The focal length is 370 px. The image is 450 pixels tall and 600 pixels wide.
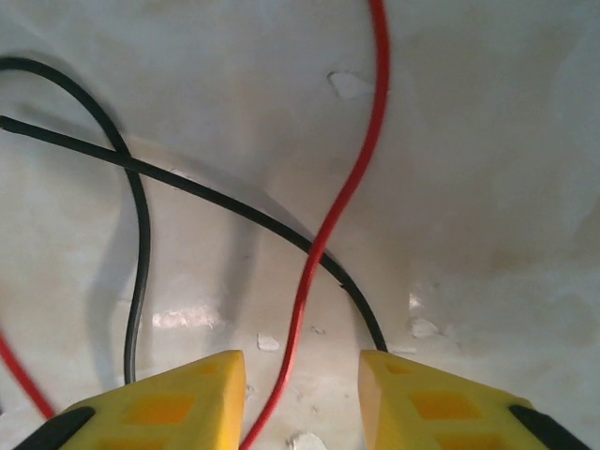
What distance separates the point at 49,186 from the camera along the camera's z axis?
0.10 m

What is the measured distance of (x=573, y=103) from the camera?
9.3 cm

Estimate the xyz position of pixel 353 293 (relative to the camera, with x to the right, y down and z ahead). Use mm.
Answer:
(16, 19, 107)

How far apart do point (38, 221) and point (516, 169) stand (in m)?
0.14

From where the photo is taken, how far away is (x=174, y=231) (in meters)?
0.11

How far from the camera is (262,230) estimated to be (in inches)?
4.14

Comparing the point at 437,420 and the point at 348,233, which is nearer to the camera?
the point at 437,420

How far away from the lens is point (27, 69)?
0.316 ft

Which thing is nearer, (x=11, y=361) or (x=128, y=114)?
(x=128, y=114)

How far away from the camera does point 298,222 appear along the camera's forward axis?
10.4cm

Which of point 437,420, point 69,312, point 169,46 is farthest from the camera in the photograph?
point 69,312

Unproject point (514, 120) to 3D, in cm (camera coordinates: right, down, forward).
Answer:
(5.5, -2.8, 9.4)

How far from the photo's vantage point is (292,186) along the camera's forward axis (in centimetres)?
10.2

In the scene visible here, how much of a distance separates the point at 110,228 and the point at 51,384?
0.201ft

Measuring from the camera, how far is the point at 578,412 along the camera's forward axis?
0.373ft

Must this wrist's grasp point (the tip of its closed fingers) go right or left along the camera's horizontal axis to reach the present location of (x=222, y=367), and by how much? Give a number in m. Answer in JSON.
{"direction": "left", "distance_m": 0.017}

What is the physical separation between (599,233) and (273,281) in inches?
3.61

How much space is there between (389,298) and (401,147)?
0.142 ft

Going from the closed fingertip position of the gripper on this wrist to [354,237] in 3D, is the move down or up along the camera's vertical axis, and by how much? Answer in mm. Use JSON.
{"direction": "up", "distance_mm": 33}

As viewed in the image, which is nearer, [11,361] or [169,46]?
[169,46]

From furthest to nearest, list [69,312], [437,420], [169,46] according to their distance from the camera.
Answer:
[69,312] → [169,46] → [437,420]

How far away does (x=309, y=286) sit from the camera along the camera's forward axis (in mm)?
106

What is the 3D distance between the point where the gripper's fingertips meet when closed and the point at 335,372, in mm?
26

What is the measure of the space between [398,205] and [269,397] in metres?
0.07

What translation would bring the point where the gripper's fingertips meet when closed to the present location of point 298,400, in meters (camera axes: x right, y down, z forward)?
(-0.001, 0.020, 0.025)

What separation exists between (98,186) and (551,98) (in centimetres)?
12.4

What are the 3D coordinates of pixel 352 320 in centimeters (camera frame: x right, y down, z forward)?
(1.5, 2.7, 11.0)
